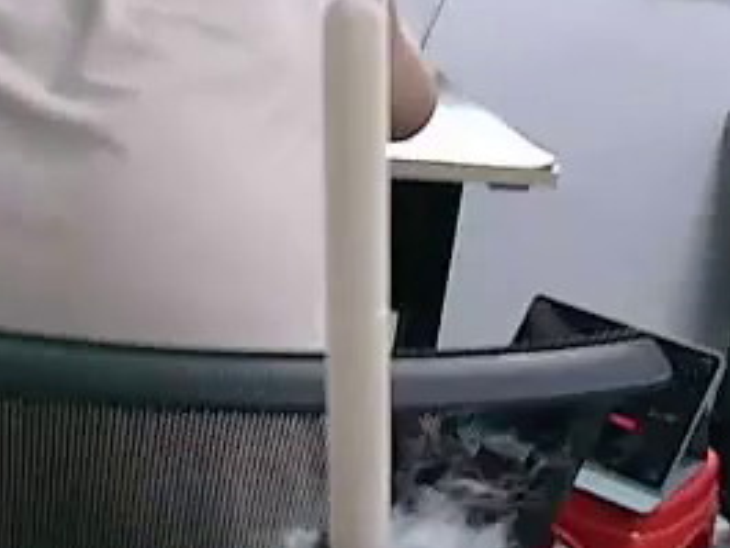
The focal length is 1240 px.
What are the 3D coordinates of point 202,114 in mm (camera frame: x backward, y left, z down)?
(-683, 88, -86)

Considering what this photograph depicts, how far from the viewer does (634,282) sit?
2.36 metres

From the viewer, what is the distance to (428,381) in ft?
1.69

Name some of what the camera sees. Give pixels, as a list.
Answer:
- single chopstick [356, 271]

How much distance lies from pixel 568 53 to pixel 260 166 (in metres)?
1.59

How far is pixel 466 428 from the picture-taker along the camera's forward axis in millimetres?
575

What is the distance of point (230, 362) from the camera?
0.51 meters

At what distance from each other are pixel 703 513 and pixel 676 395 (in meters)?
0.18

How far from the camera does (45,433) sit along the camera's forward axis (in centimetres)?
55.4

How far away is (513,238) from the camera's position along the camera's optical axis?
2.28m

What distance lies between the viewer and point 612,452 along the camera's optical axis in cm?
152.4

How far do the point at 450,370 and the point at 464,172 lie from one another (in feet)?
3.71

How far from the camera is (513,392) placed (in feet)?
1.72

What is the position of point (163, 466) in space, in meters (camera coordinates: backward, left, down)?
(-0.561, 0.090, 0.087)

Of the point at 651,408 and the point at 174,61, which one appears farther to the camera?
the point at 651,408

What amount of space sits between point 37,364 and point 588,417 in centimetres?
25.4

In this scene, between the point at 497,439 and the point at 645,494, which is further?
the point at 645,494

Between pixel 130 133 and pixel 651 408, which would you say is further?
pixel 651 408
